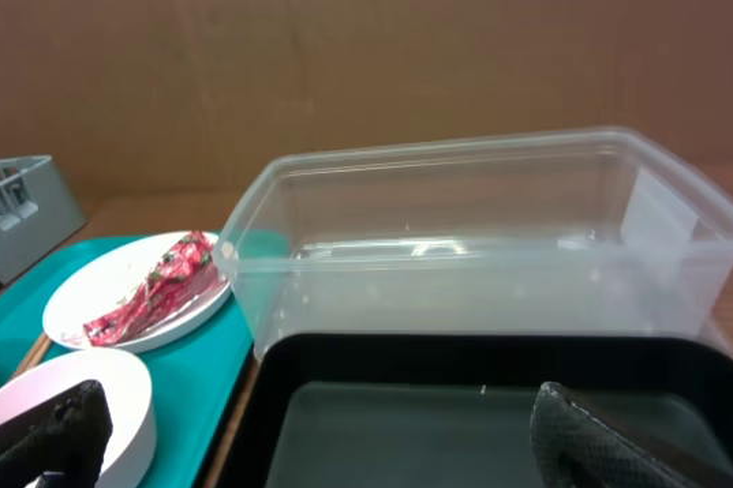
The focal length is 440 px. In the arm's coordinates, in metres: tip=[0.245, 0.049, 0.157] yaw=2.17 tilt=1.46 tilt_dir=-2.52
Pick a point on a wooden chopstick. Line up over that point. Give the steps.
Wooden chopstick: at (38, 349)
Spot straight below the gripper: below the picture
Error right in the picture ≈ -0.282 m
Error up in the picture ≈ 0.225 m
Picture right, in the arm's axes = (cos(yaw), sin(yaw)) = (cos(2.17), sin(2.17)) = (-0.564, 0.826)
Picture up, in the arm's axes = (-sin(yaw), cos(yaw)) = (-0.826, -0.564)
Move = error right × picture right + error up × picture up = -0.282 × (-0.564, 0.826) + 0.225 × (-0.826, -0.564) = (-0.027, -0.360) m
Goal = tip + move = (0.245, 0.049) + (-0.027, -0.360) = (0.218, -0.311) m
Distance to move = √((-0.027)² + (-0.360)²) = 0.361 m
Already lined up (within 0.02 m)? 0.361 ≥ 0.02, so no
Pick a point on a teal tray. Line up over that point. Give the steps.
Teal tray: at (195, 366)
Spot straight below the gripper: below the picture
Error right in the picture ≈ -0.126 m
Error up in the picture ≈ 0.190 m
Picture right, in the arm's axes = (cos(yaw), sin(yaw)) = (cos(2.17), sin(2.17)) = (-0.564, 0.826)
Picture up, in the arm's axes = (-sin(yaw), cos(yaw)) = (-0.826, -0.564)
Move = error right × picture right + error up × picture up = -0.126 × (-0.564, 0.826) + 0.190 × (-0.826, -0.564) = (-0.086, -0.211) m
Goal = tip + move = (0.245, 0.049) + (-0.086, -0.211) = (0.159, -0.162) m
Distance to move = √((-0.086)² + (-0.211)²) = 0.228 m
Already lined up (within 0.02 m)? 0.228 ≥ 0.02, so no
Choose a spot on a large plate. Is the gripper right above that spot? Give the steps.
Large plate: at (98, 285)
Spot straight below the gripper: below the picture
Error right in the picture ≈ -0.259 m
Error up in the picture ≈ 0.310 m
Picture right, in the arm's axes = (cos(yaw), sin(yaw)) = (cos(2.17), sin(2.17)) = (-0.564, 0.826)
Picture up, in the arm's axes = (-sin(yaw), cos(yaw)) = (-0.826, -0.564)
Move = error right × picture right + error up × picture up = -0.259 × (-0.564, 0.826) + 0.310 × (-0.826, -0.564) = (-0.110, -0.389) m
Goal = tip + move = (0.245, 0.049) + (-0.110, -0.389) = (0.135, -0.340) m
Distance to move = √((-0.110)² + (-0.389)²) = 0.404 m
Lined up (within 0.02 m)? 0.404 ≥ 0.02, so no
